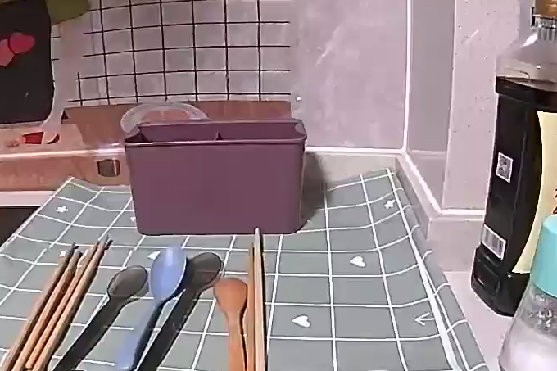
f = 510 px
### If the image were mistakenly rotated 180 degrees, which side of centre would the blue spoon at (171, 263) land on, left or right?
right

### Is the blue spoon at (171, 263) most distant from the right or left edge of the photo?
right

